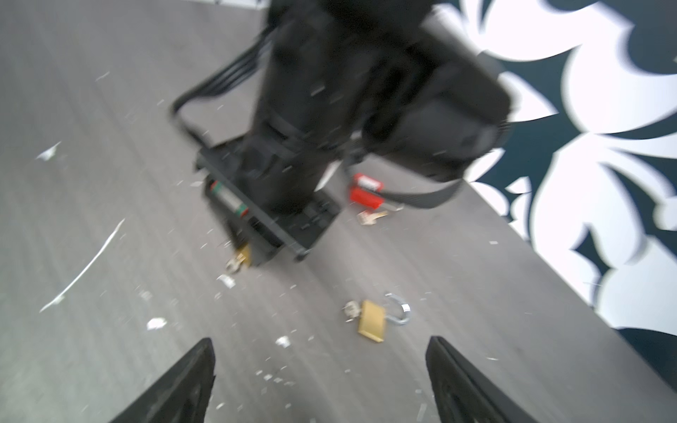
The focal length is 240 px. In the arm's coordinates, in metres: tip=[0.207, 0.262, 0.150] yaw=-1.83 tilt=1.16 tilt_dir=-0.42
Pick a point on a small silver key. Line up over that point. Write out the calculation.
Small silver key: at (352, 309)
Spot straight below the gripper: (263, 383)
Error right in the picture ≈ 0.088 m
Error up in the picture ≈ 0.065 m
Picture right, in the arm's axes = (cos(yaw), sin(yaw)) = (cos(-1.83), sin(-1.83)) = (-0.256, -0.967)
Picture up, in the arm's axes = (-sin(yaw), cos(yaw)) = (0.967, -0.256)
Move = error right * picture right + error up * picture up = 0.088 * (-0.256, -0.967) + 0.065 * (0.967, -0.256) = (0.040, -0.102) m
Target = tip + move = (0.207, 0.262) + (0.040, -0.102) = (0.247, 0.160) m
Distance to move = sqrt(0.040^2 + (-0.102)^2) = 0.110 m
Already lined up (within 0.02 m)? 0.110 >= 0.02, so no
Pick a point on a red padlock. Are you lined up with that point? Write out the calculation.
Red padlock: at (364, 192)
Spot straight below the gripper: (263, 383)
Error right in the picture ≈ 0.109 m
Error up in the picture ≈ 0.215 m
Picture right, in the arm's axes = (cos(yaw), sin(yaw)) = (cos(-1.83), sin(-1.83)) = (-0.256, -0.967)
Picture up, in the arm's axes = (-sin(yaw), cos(yaw)) = (0.967, -0.256)
Move = error right * picture right + error up * picture up = 0.109 * (-0.256, -0.967) + 0.215 * (0.967, -0.256) = (0.180, -0.160) m
Target = tip + move = (0.207, 0.262) + (0.180, -0.160) = (0.387, 0.102) m
Distance to move = sqrt(0.180^2 + (-0.160)^2) = 0.241 m
Lined up (within 0.02 m)? 0.241 >= 0.02, so no
